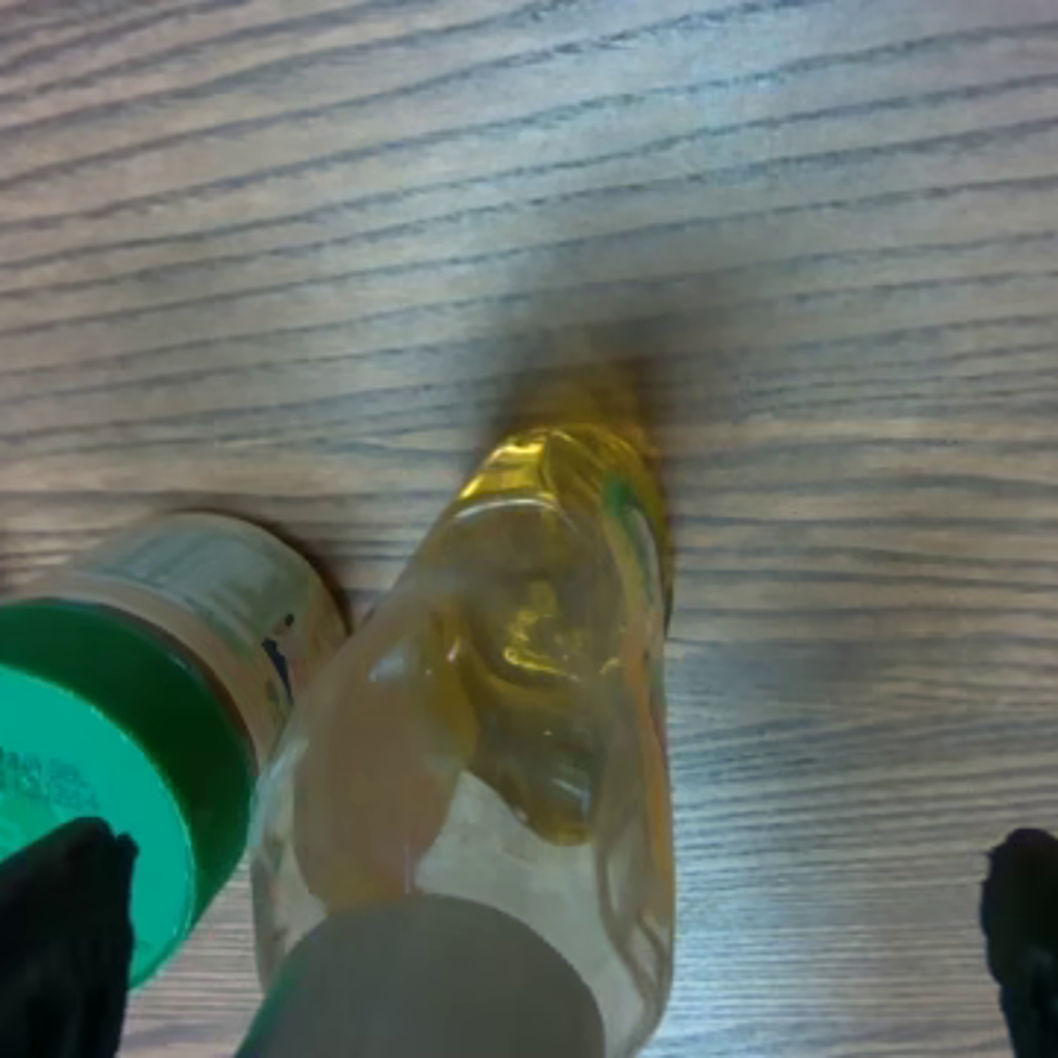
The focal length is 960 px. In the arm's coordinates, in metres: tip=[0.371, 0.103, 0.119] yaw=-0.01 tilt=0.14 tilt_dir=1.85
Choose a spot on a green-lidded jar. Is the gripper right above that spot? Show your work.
Green-lidded jar: at (1, 794)
Going straight down, the gripper lands at: (580, 873)
Offset right in the picture: about -0.093 m
Offset up in the picture: about -0.023 m, after correcting for the viewing angle (in raw pixels, the point is above the landing spot)
Picture right, in the arm's axes = (cos(yaw), sin(yaw)) = (cos(-0.01), sin(-0.01)) = (1.000, -0.010)
Picture up, in the arm's axes = (-sin(yaw), cos(yaw)) = (0.010, 1.000)
Move = offset right * picture right + offset up * picture up = -0.093 * (1.000, -0.010) + (-0.023) * (0.010, 1.000) = (-0.093, -0.022) m
New position = tip + move = (0.371, 0.103) + (-0.093, -0.022) = (0.278, 0.081) m
Distance to move = sqrt((-0.093)^2 + (-0.022)^2) = 0.096 m
Lined up (within 0.02 m)? 0.096 >= 0.02, so no
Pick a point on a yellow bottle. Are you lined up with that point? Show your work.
Yellow bottle: at (504, 706)
Going straight down, the gripper lands at: (580, 873)
Offset right in the picture: about -0.008 m
Offset up in the picture: about 0.013 m
Picture right, in the arm's axes = (cos(yaw), sin(yaw)) = (cos(-0.01), sin(-0.01)) = (1.000, -0.010)
Picture up, in the arm's axes = (-sin(yaw), cos(yaw)) = (0.010, 1.000)
Move = offset right * picture right + offset up * picture up = -0.008 * (1.000, -0.010) + 0.013 * (0.010, 1.000) = (-0.008, 0.013) m
New position = tip + move = (0.371, 0.103) + (-0.008, 0.013) = (0.363, 0.116) m
Distance to move = sqrt((-0.008)^2 + 0.013^2) = 0.015 m
Lined up (within 0.02 m)? 0.015 < 0.02, so yes
